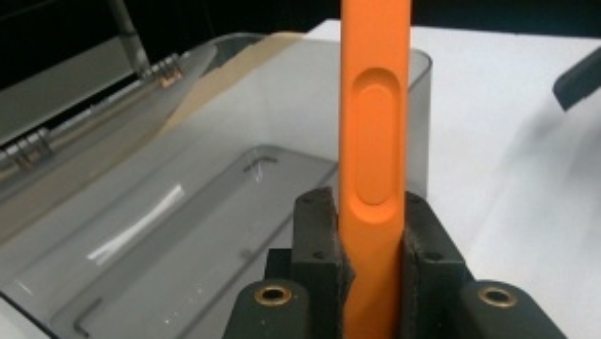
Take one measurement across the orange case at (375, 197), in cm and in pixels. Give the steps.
Real size ≈ 1.3 cm
Opposite edges: (339, 196), (405, 198)
Size in the image = √((405 − 339)² + (198 − 196)²) = 66 px
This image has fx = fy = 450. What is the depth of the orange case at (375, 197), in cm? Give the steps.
Distance = focal length × real size ÷ size in the image = 450 × 1.3 ÷ 66 = 8.9 cm
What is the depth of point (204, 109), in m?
0.347
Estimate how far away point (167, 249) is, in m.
0.308
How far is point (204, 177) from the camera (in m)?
0.367
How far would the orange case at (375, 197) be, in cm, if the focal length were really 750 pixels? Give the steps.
Distance = focal length × real size ÷ size in the image = 750 × 1.3 ÷ 66 = 14.8 cm
